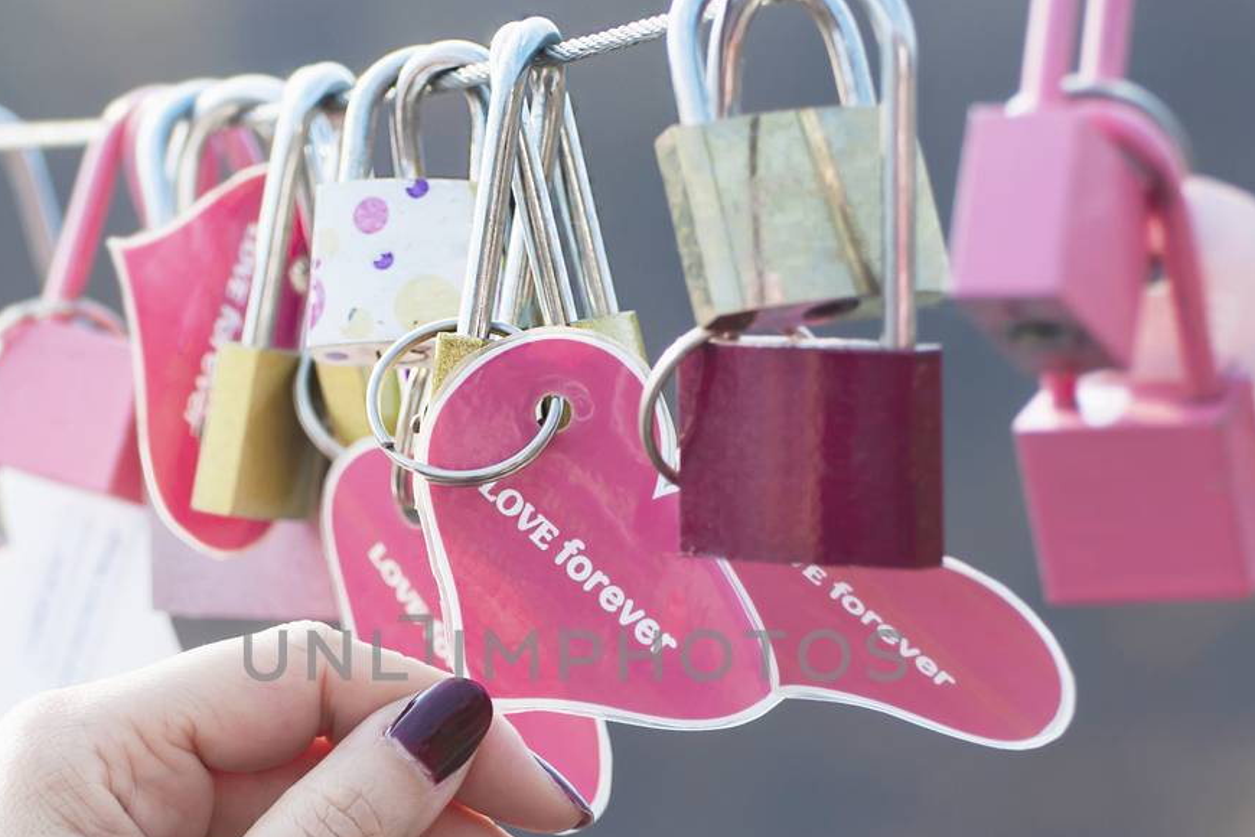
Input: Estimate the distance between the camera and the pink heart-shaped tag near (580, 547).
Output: Approximately 52.6cm
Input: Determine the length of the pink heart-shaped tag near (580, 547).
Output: Approximately 6.7cm
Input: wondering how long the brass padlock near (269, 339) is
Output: Approximately 8.1cm
